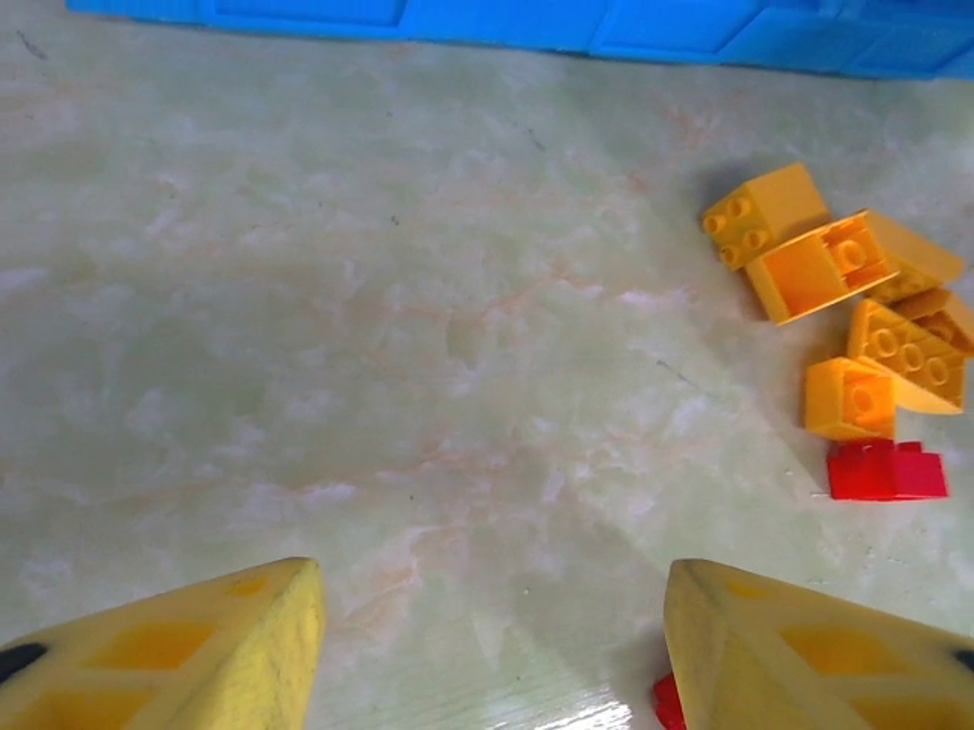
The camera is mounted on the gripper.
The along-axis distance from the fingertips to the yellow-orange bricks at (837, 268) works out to 7.0 in.
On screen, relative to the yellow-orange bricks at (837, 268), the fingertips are lower.
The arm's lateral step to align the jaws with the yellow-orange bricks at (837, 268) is 5.8 in right.
